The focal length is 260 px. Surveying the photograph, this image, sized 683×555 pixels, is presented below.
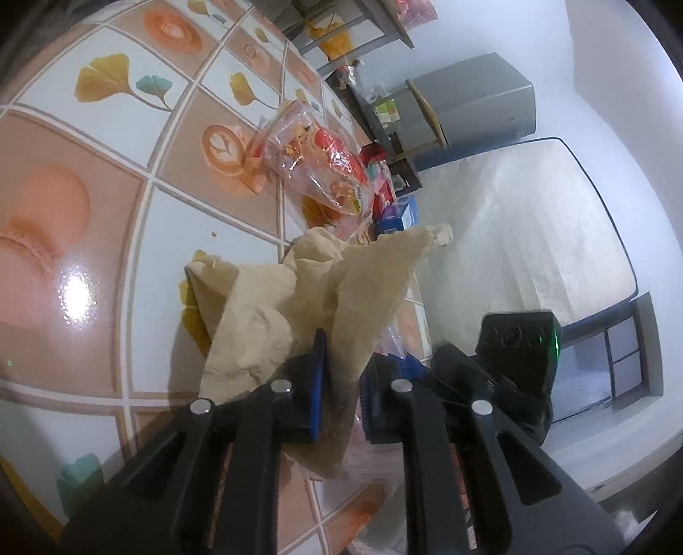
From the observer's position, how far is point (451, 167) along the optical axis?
1862mm

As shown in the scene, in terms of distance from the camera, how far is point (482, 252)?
1.58 metres

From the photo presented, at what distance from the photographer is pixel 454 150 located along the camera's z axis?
1913 millimetres

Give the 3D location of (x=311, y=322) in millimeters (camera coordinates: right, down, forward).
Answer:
(-15, 23, 121)

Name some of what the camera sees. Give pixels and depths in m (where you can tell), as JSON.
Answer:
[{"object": "tiled table", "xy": [107, 239]}, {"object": "crumpled tan paper", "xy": [299, 295], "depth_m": 0.130}]

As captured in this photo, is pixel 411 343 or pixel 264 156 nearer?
pixel 264 156

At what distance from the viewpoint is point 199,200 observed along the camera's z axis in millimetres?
120

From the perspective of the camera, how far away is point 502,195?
1.61 meters

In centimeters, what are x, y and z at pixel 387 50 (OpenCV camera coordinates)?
(37.3, -183.9, 155.7)

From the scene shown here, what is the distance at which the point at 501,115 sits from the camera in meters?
1.52

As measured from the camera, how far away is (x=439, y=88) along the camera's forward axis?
1630 millimetres

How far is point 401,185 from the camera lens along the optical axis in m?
1.61

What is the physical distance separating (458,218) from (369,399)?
1884 millimetres

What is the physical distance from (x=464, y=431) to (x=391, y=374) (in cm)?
3.4

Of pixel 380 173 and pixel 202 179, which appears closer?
pixel 202 179

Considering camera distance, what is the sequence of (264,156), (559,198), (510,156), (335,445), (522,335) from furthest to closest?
(510,156) → (559,198) → (522,335) → (264,156) → (335,445)

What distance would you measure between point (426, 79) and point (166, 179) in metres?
2.44

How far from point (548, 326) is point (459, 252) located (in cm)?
162.2
